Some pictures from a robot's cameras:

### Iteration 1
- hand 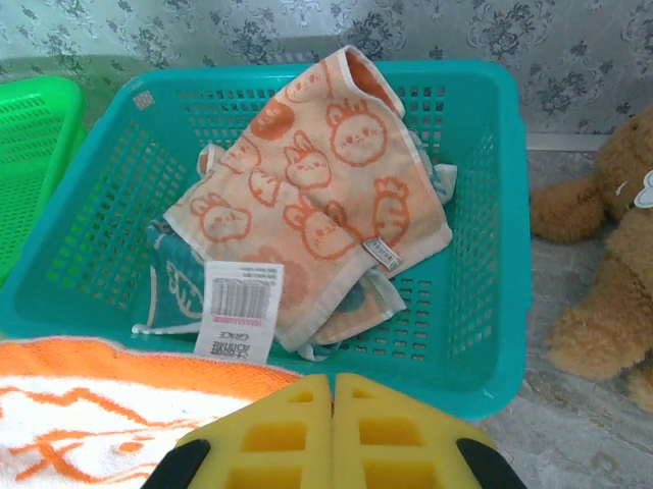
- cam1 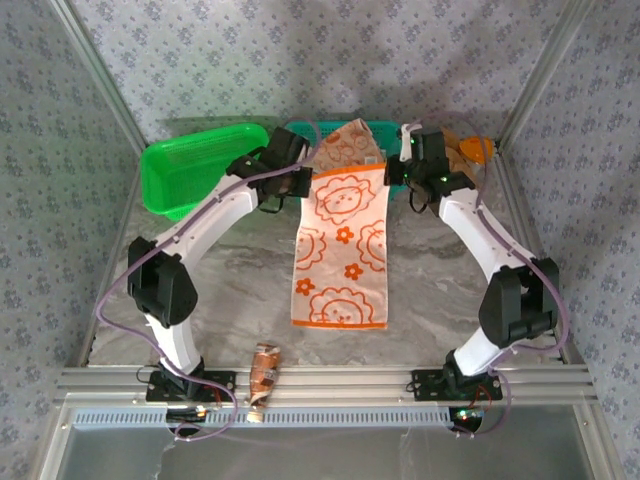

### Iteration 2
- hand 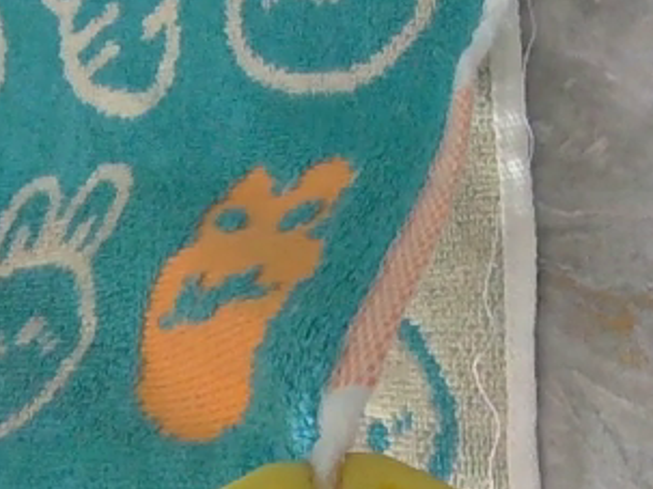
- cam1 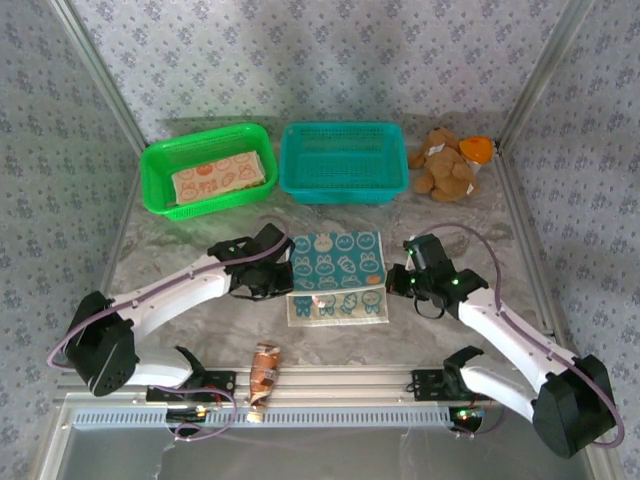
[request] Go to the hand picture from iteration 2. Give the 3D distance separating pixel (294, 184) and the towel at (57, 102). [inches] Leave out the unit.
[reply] 2.8
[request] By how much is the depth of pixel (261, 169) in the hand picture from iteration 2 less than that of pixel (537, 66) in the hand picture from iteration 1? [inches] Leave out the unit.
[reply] 7.3
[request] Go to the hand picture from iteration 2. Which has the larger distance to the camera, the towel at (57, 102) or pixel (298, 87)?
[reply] towel at (57, 102)
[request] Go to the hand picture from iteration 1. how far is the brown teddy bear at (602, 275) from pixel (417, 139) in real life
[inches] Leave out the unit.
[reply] 6.8
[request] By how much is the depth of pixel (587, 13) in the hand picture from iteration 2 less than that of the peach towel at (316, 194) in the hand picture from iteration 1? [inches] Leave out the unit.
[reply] 6.8
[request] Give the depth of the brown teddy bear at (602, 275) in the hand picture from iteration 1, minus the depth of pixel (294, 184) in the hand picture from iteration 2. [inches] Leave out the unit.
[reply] 4.4
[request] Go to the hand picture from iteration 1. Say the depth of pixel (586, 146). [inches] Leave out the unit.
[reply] 15.2
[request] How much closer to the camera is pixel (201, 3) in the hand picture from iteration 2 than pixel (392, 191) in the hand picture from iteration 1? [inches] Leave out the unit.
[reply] 6.4
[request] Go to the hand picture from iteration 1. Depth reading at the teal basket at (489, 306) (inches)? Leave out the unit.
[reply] 9.3
